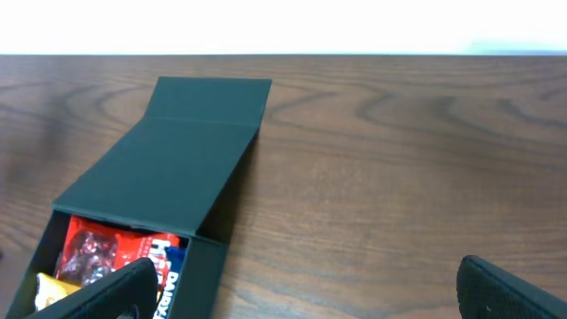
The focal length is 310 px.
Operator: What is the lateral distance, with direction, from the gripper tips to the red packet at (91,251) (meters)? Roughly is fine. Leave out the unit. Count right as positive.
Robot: -0.25
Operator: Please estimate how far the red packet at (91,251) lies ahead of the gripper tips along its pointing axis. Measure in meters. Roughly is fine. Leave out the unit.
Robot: 0.21
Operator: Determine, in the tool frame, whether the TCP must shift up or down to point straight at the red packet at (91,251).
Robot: down
